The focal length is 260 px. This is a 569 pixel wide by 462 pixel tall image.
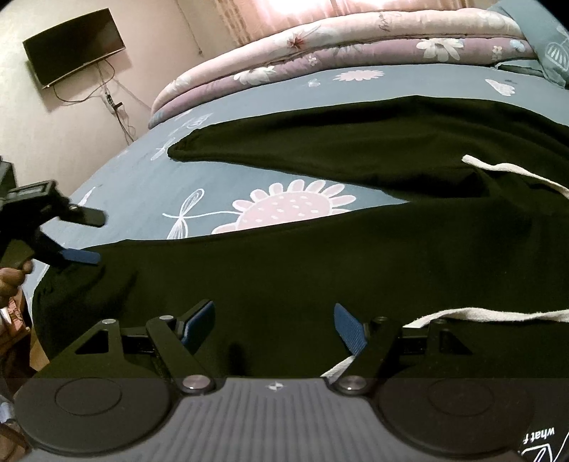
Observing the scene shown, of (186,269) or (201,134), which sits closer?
(186,269)

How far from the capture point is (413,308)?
144 mm

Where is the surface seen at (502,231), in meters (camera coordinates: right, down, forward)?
(0.164, -0.009, 0.141)

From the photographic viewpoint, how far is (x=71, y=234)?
1.654 ft

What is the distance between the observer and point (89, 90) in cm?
120.6

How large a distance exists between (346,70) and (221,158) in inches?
22.81

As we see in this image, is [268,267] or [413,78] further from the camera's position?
[413,78]

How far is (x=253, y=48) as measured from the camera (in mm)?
842

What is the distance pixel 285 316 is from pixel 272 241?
0.074 m

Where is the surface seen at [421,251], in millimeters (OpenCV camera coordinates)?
(101, 5, 166)

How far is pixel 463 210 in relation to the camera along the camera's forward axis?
0.162 m

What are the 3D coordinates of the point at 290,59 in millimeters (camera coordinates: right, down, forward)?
(50, -699, 819)

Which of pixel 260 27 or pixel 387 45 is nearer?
pixel 387 45

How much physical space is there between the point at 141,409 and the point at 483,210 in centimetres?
22.5

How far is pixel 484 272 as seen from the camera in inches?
5.29

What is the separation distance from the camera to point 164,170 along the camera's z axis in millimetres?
516

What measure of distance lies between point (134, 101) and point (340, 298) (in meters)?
2.079

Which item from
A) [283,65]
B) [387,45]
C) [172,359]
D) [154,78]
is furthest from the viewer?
[154,78]

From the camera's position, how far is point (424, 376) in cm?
5.4

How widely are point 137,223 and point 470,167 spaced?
0.441 m

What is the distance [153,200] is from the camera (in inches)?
16.18

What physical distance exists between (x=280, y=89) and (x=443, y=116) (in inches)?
23.75

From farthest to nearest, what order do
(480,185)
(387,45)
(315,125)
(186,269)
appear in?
(387,45), (315,125), (186,269), (480,185)
